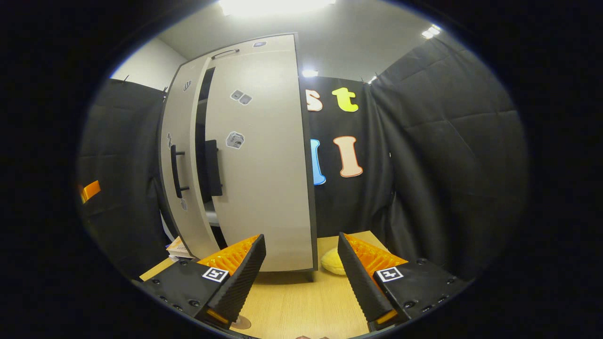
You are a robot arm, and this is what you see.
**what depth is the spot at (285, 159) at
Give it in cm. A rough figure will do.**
approximately 32 centimetres

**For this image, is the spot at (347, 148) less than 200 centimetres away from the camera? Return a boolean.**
true

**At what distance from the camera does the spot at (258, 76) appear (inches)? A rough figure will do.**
approximately 11 inches

